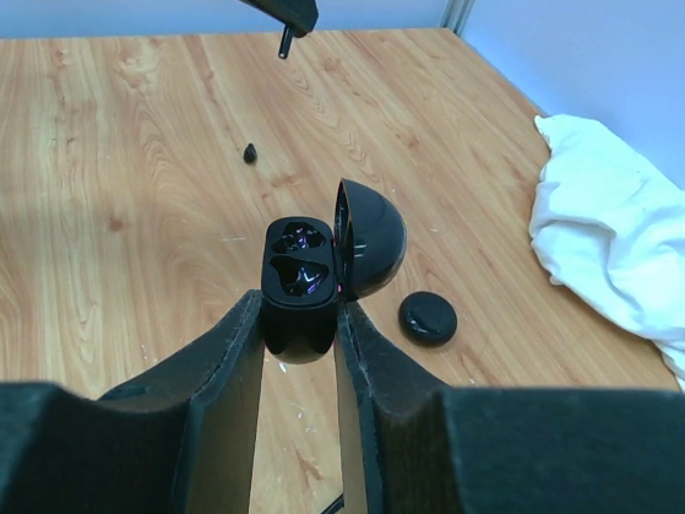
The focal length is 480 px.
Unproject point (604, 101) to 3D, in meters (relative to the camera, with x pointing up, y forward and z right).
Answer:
(0.209, 0.645, 0.352)

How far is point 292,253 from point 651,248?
434 mm

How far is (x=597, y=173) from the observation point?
52.1 centimetres

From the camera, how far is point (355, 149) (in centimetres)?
55.2

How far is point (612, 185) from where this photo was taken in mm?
501

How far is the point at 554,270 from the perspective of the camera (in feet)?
1.503

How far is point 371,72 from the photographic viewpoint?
67.5 cm

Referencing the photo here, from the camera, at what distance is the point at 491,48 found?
795 mm

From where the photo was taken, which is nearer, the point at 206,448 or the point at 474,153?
the point at 206,448

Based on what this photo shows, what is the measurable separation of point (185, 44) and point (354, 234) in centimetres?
61.9

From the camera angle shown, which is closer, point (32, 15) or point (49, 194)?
point (49, 194)

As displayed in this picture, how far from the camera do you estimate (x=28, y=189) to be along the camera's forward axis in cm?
41.6

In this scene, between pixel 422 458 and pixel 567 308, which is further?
pixel 567 308

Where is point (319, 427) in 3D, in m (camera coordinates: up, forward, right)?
(-0.119, 0.336, -0.017)

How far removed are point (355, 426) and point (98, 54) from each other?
652 millimetres

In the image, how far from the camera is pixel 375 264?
0.124 meters

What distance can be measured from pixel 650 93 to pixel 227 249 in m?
0.545

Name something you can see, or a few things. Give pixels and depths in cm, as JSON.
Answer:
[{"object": "black charging case", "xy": [302, 271], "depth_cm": 13.1}]
